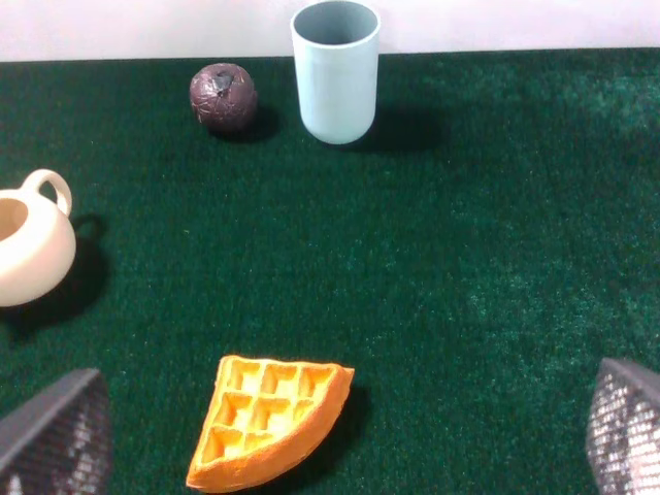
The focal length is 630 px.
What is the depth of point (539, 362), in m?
0.423
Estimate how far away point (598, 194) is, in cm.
52.4
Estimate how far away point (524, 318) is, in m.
0.446
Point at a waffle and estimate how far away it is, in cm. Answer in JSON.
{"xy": [270, 419], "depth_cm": 37.2}
